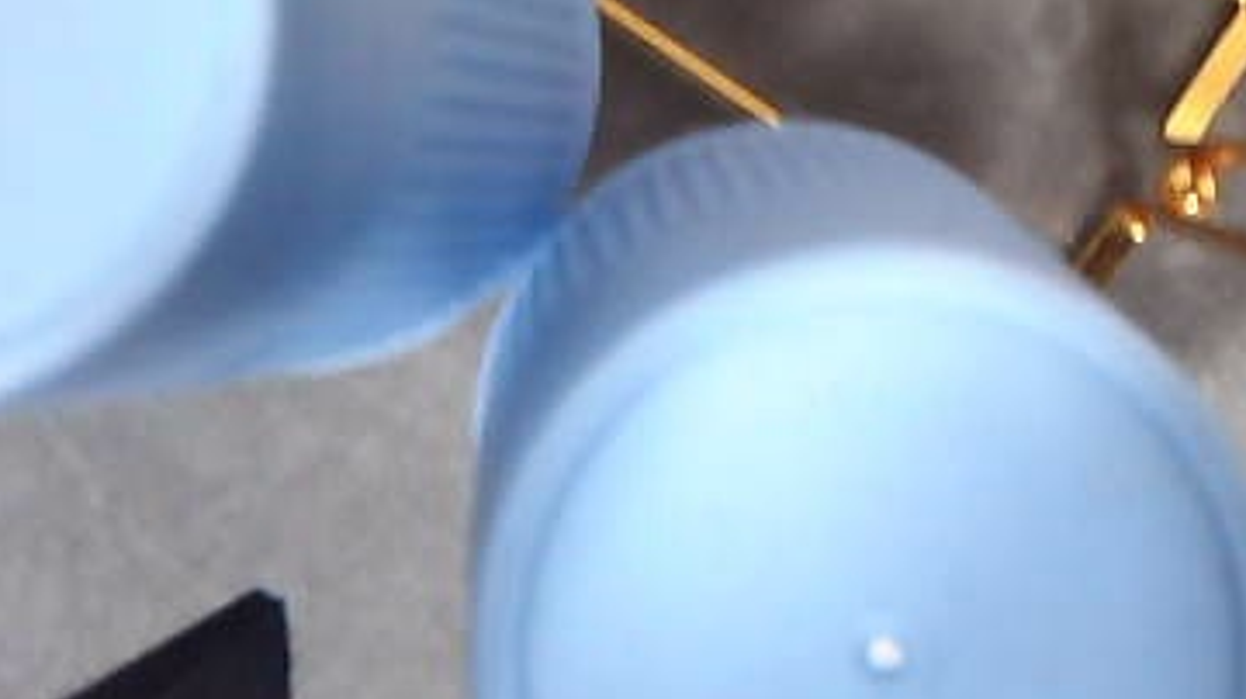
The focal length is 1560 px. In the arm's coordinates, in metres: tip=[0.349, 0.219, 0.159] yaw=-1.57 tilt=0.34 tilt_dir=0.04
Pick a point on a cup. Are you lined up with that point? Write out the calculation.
Cup: at (880, 607)
Where the gripper would land: (794, 639)
Offset right in the picture ≈ 0.005 m
Offset up in the picture ≈ 0.008 m
Picture right, in the arm's axes = (cos(yaw), sin(yaw)) = (cos(-1.57), sin(-1.57)) = (0.001, -1.000)
Picture up, in the arm's axes = (-sin(yaw), cos(yaw)) = (1.000, 0.001)
Move = offset right × picture right + offset up × picture up = 0.005 × (0.001, -1.000) + 0.008 × (1.000, 0.001) = (0.008, -0.005) m
Goal = tip + move = (0.349, 0.219) + (0.008, -0.005) = (0.357, 0.214) m
Distance to move = √(0.008² + (-0.005)²) = 0.009 m
Lined up (within 0.02 m)? 0.009 < 0.02, so yes
